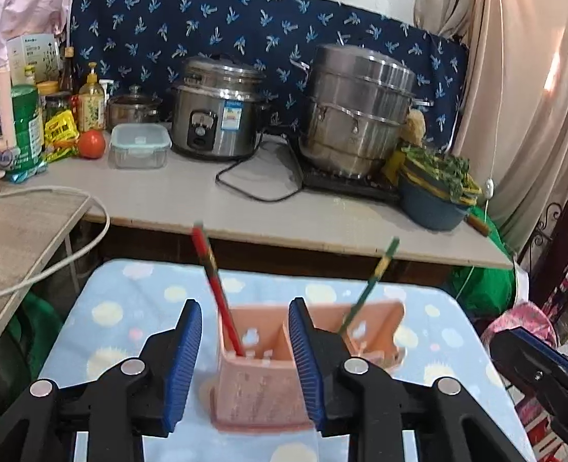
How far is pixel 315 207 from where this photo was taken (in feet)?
2.339

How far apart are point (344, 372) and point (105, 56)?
117.6cm

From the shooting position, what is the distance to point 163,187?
2.083 feet

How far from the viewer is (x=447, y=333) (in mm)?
486

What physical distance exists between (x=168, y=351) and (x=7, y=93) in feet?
1.872

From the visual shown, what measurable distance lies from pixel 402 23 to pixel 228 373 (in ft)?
3.802

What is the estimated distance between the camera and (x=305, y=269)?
69.2 cm

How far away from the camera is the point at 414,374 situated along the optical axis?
398 millimetres

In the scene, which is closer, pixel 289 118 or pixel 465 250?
pixel 465 250

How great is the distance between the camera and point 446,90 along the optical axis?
948 millimetres

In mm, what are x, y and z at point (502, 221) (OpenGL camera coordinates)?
(1005, 37, -1190)

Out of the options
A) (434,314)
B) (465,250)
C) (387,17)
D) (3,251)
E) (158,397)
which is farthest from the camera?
(387,17)

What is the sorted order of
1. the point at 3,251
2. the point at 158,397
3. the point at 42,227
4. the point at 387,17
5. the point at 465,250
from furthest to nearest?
the point at 387,17, the point at 465,250, the point at 42,227, the point at 3,251, the point at 158,397

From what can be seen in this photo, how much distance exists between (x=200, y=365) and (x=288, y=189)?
0.497 meters

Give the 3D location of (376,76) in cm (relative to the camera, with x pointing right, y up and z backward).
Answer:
(22.0, 34.7, -64.1)

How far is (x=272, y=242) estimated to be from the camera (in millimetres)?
579

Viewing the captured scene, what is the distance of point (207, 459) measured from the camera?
25.3 cm

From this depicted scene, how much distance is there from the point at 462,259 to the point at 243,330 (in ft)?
2.048

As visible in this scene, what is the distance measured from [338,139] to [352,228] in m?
0.220

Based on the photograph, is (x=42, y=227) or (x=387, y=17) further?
(x=387, y=17)

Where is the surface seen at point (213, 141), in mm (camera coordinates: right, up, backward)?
(-173, 226, -756)

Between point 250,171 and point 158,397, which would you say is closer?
point 158,397

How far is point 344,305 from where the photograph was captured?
0.294 meters
